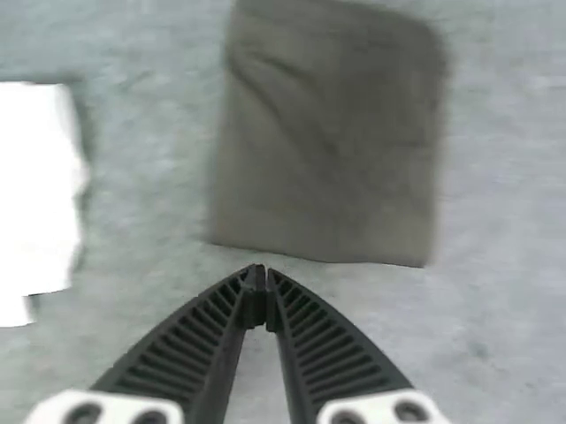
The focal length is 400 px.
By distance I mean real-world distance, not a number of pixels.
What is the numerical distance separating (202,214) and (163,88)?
0.285 feet

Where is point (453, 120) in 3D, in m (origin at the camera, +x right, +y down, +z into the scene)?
(0.121, -0.069, 0.299)

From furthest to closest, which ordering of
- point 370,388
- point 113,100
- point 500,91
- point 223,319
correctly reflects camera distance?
point 500,91, point 113,100, point 223,319, point 370,388

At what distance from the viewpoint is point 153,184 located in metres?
0.269

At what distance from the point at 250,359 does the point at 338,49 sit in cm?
22.4

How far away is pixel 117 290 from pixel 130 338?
1.38 inches

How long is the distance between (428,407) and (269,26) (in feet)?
0.810

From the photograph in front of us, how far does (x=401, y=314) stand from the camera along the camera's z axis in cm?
30.5

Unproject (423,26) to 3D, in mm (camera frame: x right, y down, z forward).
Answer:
(91, -130, 278)

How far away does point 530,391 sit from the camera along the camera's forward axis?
0.327 meters

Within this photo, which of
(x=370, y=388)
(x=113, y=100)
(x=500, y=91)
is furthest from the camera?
(x=500, y=91)

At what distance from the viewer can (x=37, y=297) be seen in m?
0.264

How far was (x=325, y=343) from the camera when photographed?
0.097 meters

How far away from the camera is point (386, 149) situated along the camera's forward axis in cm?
26.7

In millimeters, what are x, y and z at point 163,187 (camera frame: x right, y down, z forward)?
(-87, -17, 270)

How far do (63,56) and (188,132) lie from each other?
90 millimetres

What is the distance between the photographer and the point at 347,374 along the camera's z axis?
0.280ft

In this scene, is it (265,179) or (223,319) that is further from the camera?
(265,179)

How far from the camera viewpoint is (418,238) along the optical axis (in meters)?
0.269

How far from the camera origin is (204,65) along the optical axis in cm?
26.7

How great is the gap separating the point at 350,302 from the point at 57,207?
0.697ft

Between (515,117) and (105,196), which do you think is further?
(515,117)

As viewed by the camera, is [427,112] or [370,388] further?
[427,112]
